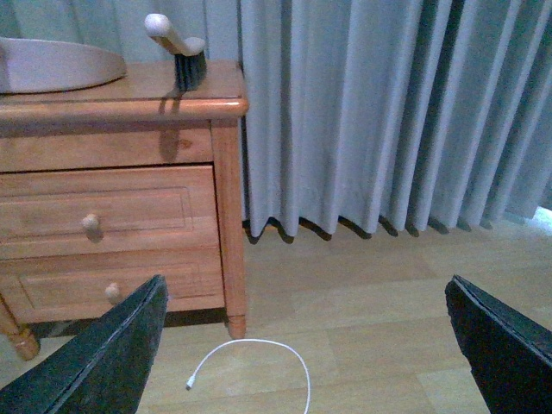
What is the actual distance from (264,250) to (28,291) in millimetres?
593

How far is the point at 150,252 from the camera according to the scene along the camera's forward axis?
1.860ft

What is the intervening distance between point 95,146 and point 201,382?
46.5 cm

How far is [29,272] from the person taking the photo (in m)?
0.569

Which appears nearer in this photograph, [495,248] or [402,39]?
[402,39]

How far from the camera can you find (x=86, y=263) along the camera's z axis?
56.5cm

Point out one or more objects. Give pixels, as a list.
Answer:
- white cable [259,340]

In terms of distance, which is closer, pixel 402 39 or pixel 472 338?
pixel 472 338

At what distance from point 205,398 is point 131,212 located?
365mm

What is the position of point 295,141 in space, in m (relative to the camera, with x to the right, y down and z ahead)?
(0.049, -0.170, 0.845)

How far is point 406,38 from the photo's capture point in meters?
0.761

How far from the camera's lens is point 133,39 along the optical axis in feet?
2.326

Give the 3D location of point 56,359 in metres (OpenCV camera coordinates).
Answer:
(-0.044, 0.030, 0.068)

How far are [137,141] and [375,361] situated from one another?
0.614 m

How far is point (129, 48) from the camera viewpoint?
715 millimetres

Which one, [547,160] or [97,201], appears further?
[547,160]

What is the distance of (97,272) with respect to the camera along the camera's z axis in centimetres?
57.6

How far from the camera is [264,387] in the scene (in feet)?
2.095
